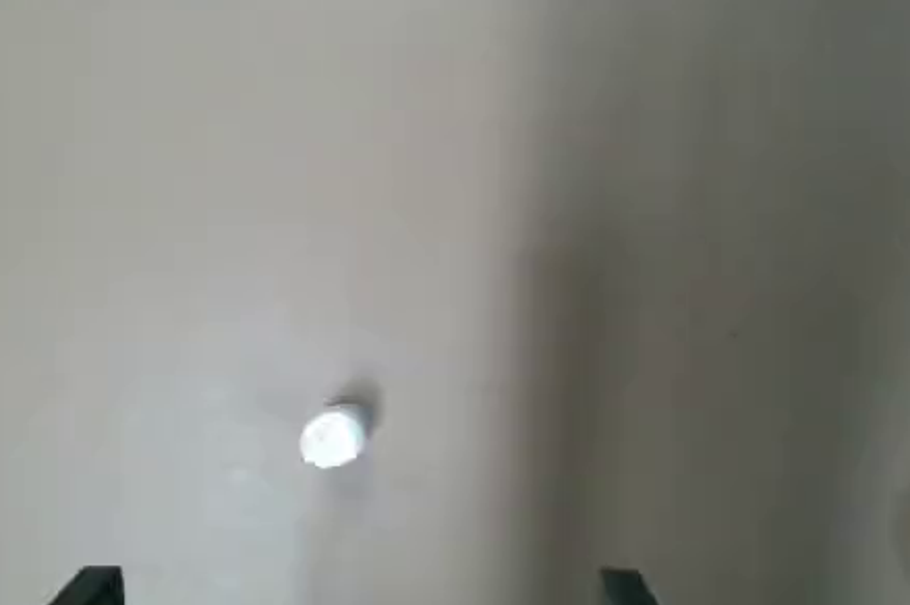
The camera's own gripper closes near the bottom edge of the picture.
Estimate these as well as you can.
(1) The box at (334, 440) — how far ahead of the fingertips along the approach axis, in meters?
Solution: 0.336 meters forward.
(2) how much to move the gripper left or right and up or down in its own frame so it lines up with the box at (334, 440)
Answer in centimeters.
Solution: Move 4.4 centimeters to the left and 6.7 centimeters down.
